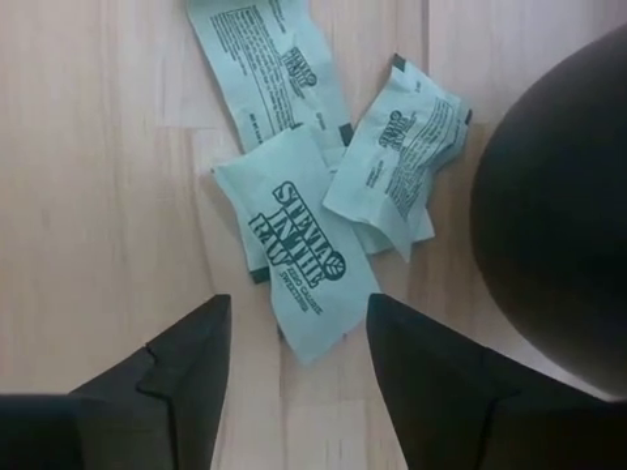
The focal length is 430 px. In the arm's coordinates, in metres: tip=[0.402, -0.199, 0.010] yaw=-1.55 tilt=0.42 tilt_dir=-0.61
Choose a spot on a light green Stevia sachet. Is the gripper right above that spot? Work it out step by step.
Light green Stevia sachet: at (301, 259)
Spot straight below the gripper: (283, 299)
Offset right in the picture ≈ 0.005 m
Offset up in the picture ≈ 0.012 m
Picture right, in the arm's axes = (cos(yaw), sin(yaw)) = (cos(-1.55), sin(-1.55)) = (0.021, -1.000)
Picture up, in the arm's axes = (-sin(yaw), cos(yaw)) = (1.000, 0.021)
Move = offset right × picture right + offset up × picture up = 0.005 × (0.021, -1.000) + 0.012 × (1.000, 0.021) = (0.012, -0.005) m
Target = tip + move = (0.402, -0.199) + (0.012, -0.005) = (0.414, -0.204) m
Length of the move = √(0.012² + (-0.005)²) = 0.013 m
Lined up (within 0.02 m)? 0.013 < 0.02, so yes
